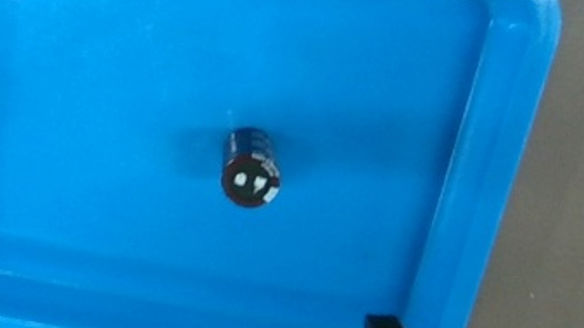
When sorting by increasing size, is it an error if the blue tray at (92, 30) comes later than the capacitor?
no
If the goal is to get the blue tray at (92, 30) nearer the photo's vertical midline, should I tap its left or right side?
left
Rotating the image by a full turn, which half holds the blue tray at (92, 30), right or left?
left
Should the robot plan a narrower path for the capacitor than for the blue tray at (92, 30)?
yes
